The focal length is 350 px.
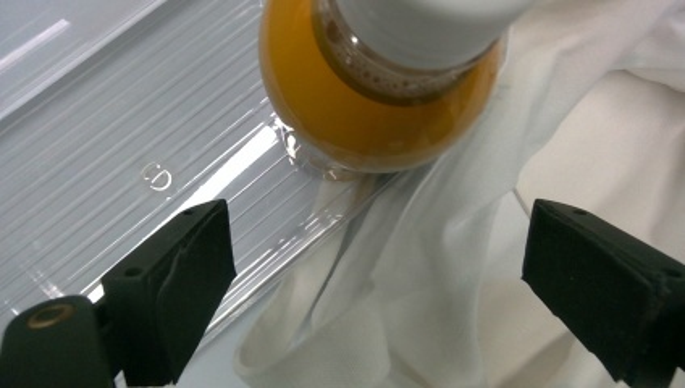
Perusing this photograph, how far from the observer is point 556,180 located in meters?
0.228

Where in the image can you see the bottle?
(380, 89)

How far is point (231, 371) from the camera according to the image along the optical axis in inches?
8.07

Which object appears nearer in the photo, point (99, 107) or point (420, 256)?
point (420, 256)

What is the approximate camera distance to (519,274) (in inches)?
8.93

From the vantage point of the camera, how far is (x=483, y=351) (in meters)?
0.225

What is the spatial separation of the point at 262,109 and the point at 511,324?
20.7cm

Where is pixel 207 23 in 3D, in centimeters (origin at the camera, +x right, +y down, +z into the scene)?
(-7.9, -10.0, 20.3)

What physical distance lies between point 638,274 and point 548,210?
25mm

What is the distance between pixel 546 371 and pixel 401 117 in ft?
0.745

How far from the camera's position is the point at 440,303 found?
0.155m

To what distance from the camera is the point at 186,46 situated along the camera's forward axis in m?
0.202

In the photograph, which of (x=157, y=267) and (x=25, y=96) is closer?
(x=157, y=267)

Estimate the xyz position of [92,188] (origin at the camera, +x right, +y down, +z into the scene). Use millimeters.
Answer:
(-141, -3, 197)

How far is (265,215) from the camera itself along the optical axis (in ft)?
0.681

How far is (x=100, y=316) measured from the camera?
0.063 metres

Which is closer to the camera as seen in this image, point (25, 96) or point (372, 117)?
point (372, 117)

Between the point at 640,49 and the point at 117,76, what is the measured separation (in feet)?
0.960

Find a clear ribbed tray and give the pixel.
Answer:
(121,122)

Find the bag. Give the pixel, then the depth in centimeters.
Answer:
(453,267), 14.7 centimeters
